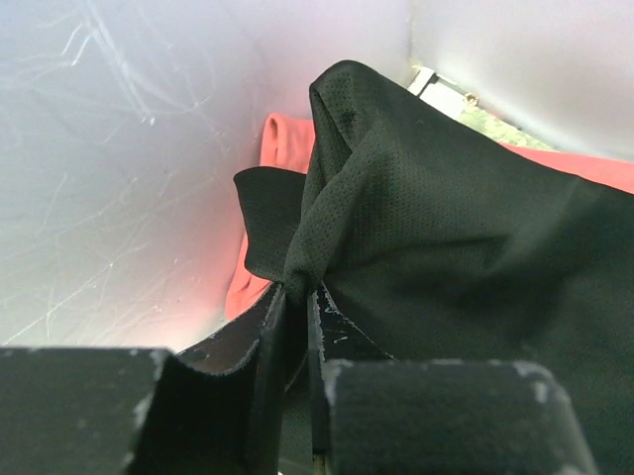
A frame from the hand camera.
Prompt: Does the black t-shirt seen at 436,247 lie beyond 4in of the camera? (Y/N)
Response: Y

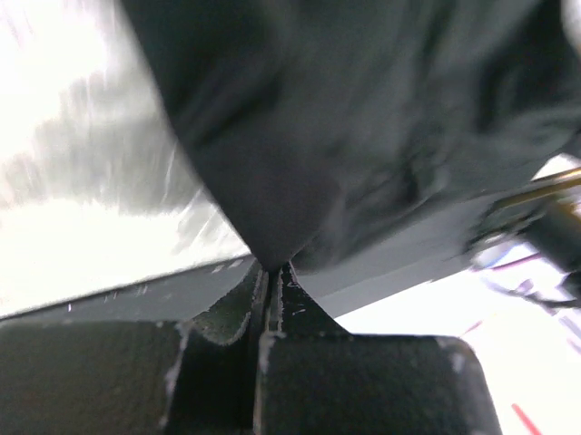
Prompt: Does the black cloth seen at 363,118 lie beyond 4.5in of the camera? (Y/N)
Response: Y

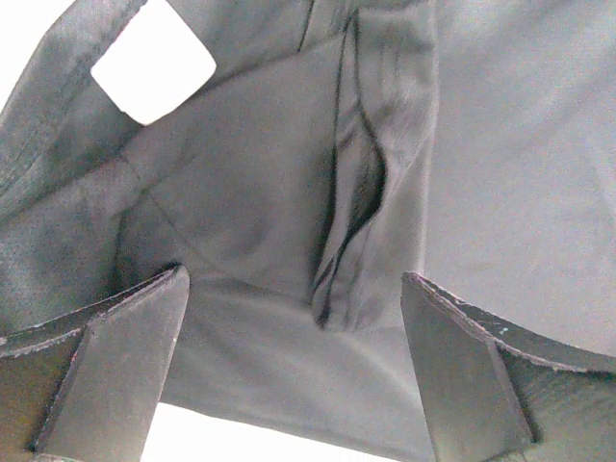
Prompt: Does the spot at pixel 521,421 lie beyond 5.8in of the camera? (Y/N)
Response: N

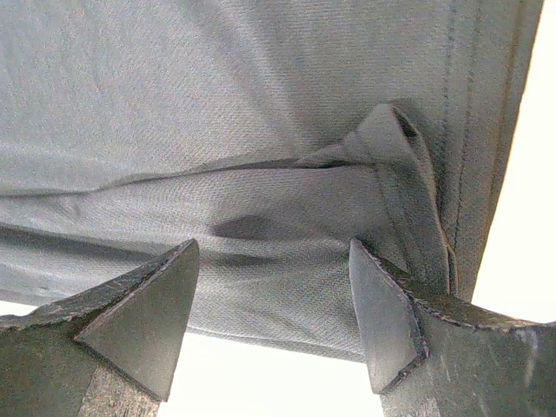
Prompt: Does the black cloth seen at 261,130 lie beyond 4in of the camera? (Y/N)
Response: Y

